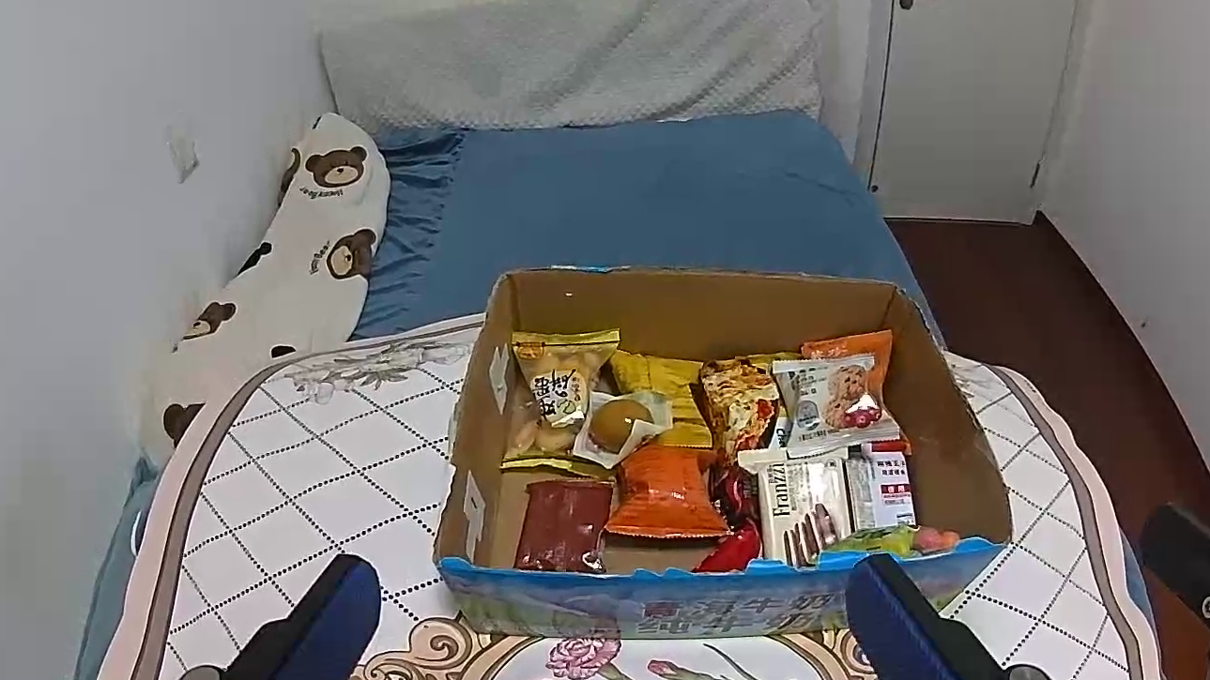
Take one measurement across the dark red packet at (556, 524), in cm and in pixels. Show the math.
Real size ~ 5.5 cm
Opposite edges: (524, 519), (602, 531)
Size in the image = sqrt((602 - 524)**2 + (531 - 519)**2) = 79 px
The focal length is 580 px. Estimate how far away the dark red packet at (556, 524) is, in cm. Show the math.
Depth = focal length * real size / size in the image = 580 * 5.5 / 79 = 40.4 cm
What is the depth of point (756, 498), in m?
0.378
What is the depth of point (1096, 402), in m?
1.272
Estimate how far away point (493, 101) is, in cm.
152.2
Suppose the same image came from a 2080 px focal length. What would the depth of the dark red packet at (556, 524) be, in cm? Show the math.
Depth = focal length * real size / size in the image = 2080 * 5.5 / 79 = 144.8 cm
